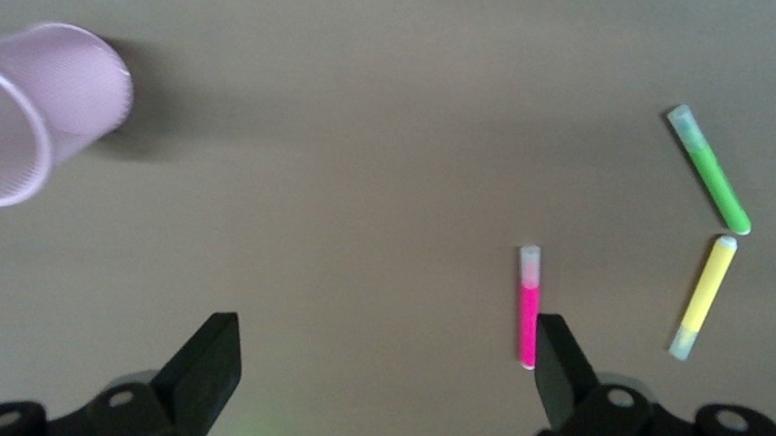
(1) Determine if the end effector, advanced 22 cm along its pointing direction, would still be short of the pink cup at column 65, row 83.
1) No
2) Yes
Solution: 1
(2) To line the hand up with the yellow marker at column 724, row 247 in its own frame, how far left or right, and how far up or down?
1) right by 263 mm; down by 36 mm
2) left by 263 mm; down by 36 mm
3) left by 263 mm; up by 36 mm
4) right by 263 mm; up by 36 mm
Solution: 1
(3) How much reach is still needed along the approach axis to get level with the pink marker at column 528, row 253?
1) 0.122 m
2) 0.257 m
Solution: 2
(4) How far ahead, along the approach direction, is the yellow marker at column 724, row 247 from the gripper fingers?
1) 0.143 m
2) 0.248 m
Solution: 2
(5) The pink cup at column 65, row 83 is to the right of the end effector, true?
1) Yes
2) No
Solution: 2
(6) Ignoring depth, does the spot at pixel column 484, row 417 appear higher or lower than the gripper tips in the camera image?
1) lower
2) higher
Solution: 1
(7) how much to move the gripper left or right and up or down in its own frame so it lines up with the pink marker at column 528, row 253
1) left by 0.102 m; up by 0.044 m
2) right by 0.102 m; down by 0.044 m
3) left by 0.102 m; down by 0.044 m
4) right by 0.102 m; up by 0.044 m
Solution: 2
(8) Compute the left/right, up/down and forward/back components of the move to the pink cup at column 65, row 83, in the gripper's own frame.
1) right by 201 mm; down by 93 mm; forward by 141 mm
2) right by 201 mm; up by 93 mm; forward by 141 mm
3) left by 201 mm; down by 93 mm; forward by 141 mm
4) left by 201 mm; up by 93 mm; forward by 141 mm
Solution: 4
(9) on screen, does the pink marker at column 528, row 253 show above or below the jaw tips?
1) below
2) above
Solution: 2
